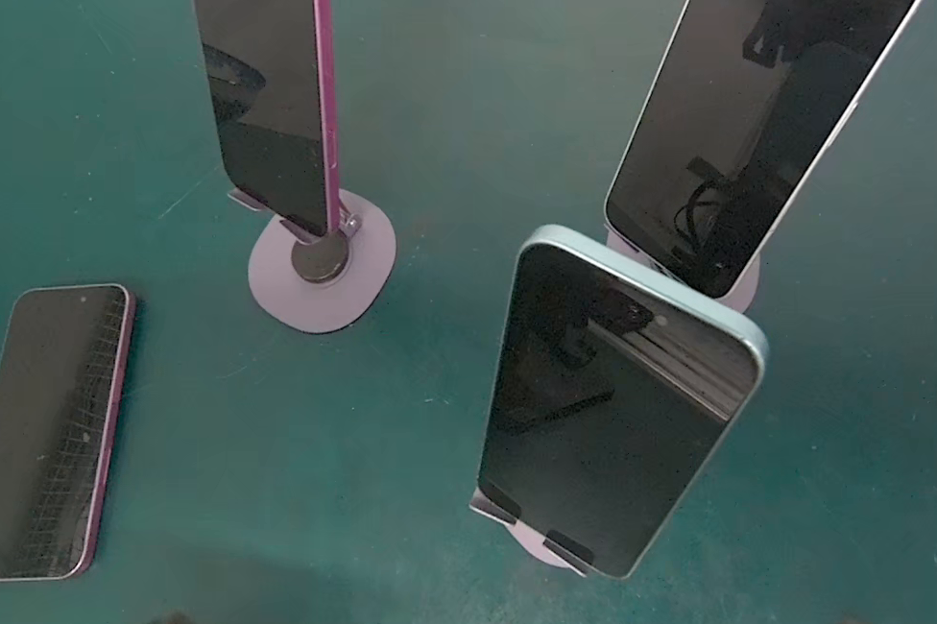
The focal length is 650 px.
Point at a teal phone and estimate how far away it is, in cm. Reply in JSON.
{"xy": [610, 410], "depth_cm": 20.3}
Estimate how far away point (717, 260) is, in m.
0.285
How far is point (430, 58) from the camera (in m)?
0.432
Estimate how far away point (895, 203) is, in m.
0.362
